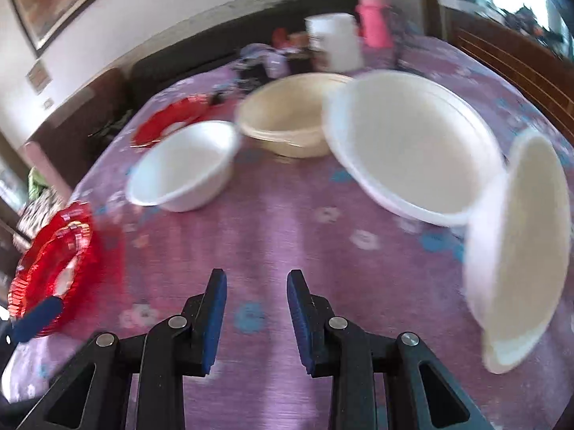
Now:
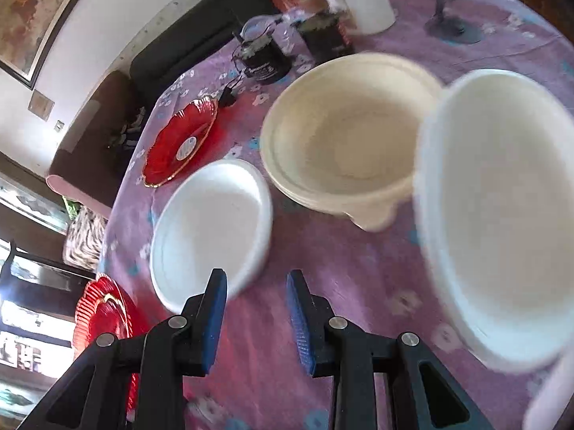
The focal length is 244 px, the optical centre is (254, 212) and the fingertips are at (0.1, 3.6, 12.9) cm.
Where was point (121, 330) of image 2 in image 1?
[78, 258]
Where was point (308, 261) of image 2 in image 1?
[255, 190]
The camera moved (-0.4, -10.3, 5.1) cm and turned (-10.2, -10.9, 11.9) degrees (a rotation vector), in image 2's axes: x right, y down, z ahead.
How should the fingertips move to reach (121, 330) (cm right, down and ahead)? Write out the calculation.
Same point in image 1: (78, 258)
Lens distortion: too large to triangulate
Estimated depth ≈ 25.9 cm
Right of the camera ≈ -17.6 cm
Down from the camera ≈ 15.5 cm
Offset = (right, down, depth) - fingertips = (-17.6, 15.5, 25.9) - (0.1, 3.6, 12.9) = (-17.7, 11.9, 13.0) cm
Would closing now pinch that exact spot? no
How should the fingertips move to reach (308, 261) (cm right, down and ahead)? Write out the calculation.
Same point in image 1: (255, 190)
Lens distortion: small
Without the rotation = (255, 190) rotated by (10.2, 10.9, -11.9) degrees = (293, 140)
Disparity in y = 140 - 261 = -121 px
Pixels from centre = 140 - 212 = -72 px
Depth = (focal length * move down - pixels from centre * move ahead) / disparity = (244 * (-10.3) - (-72) * 5.1) / (-121) = (-2513.2 - (-367.2)) / (-121) = -2146 / (-121) = 17.7 cm
Right of the camera ≈ 4.0 cm
Down from the camera ≈ 3.7 cm
Offset = (right, down, depth) - fingertips = (4.0, 3.7, 17.7) - (0.1, 3.6, 12.9) = (3.9, 0.1, 4.8) cm
Would closing now pinch that exact spot? no
